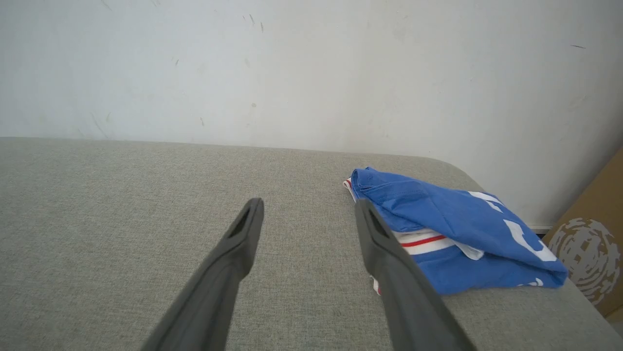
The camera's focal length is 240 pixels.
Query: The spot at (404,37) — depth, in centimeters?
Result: About 46.8 centimeters from the camera.
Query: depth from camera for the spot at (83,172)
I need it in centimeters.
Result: Somewhere near 33.7 centimeters.
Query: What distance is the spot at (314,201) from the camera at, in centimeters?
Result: 31.3 centimeters, roughly.
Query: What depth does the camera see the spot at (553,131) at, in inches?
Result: Roughly 22.2 inches.
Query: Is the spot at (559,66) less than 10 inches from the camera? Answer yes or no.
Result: no
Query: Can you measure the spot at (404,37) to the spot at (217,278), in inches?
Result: They're about 21.4 inches apart.
